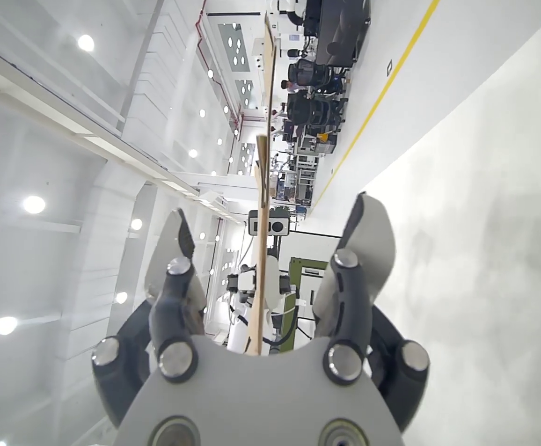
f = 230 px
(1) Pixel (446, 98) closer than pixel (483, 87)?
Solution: nope
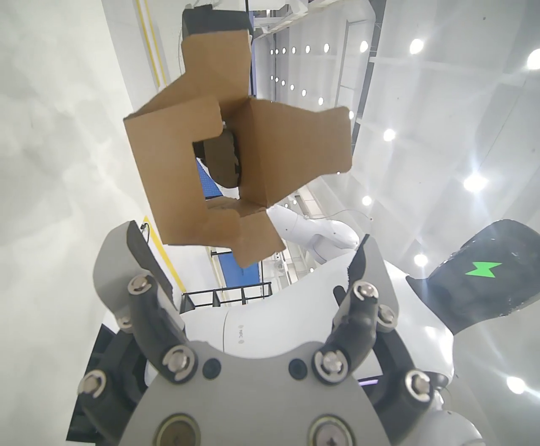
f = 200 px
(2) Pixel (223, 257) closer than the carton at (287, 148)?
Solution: nope
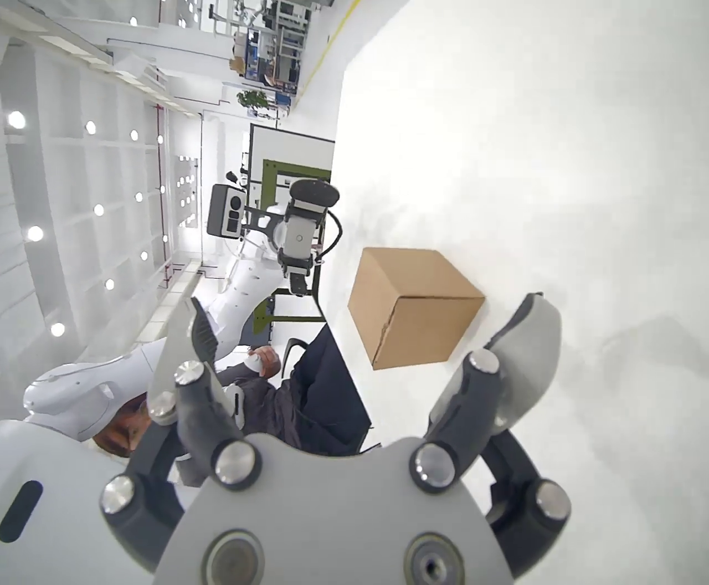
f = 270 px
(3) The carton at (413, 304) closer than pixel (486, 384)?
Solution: nope
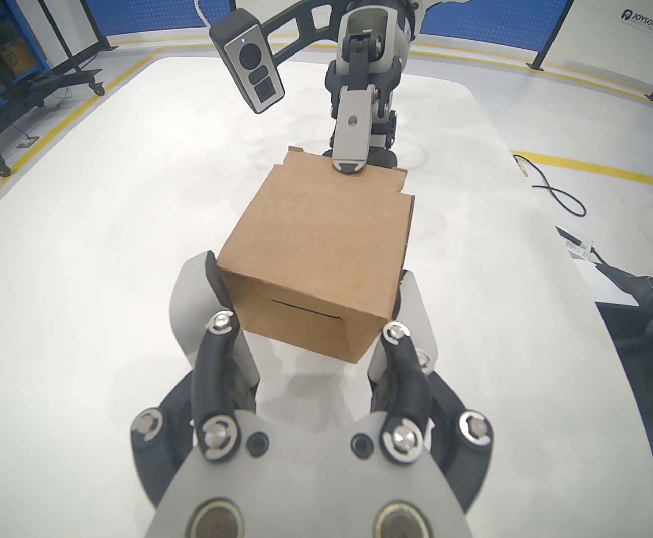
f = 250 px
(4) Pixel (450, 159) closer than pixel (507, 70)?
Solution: yep
